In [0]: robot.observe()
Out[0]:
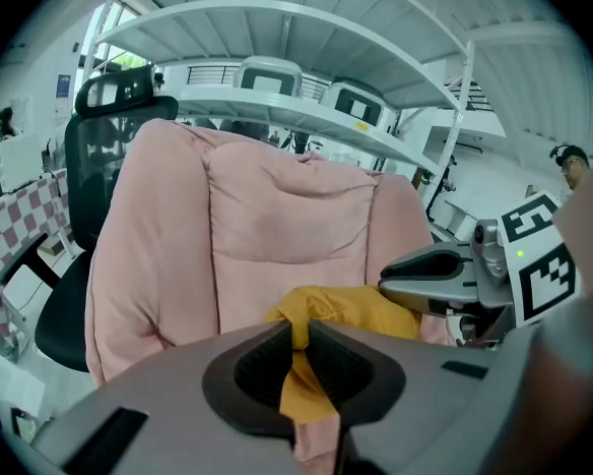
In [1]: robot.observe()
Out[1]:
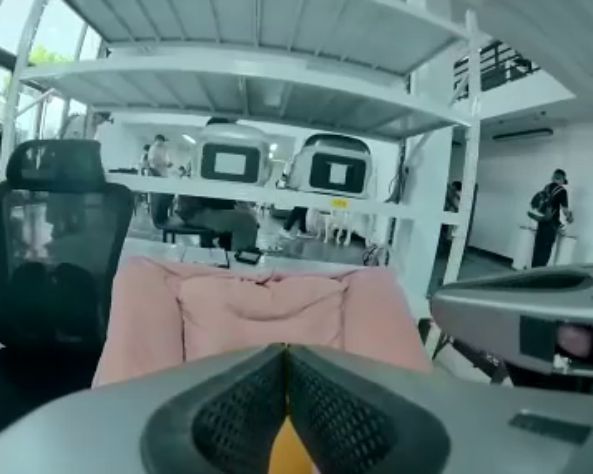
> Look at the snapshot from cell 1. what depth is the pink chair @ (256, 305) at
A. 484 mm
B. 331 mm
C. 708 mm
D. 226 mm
A
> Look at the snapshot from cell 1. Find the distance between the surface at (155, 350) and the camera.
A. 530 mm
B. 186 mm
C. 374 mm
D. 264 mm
C
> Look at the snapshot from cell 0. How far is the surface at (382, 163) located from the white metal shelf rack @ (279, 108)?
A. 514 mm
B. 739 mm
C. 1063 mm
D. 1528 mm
C
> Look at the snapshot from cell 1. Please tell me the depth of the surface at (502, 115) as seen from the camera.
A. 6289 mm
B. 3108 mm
B
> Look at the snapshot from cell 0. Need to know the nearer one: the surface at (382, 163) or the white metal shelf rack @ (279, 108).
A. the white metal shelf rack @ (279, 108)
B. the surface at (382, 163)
A
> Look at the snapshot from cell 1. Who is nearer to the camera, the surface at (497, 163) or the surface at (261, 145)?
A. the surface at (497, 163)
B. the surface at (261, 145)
B
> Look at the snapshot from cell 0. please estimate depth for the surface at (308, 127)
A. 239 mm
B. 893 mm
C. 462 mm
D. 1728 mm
B
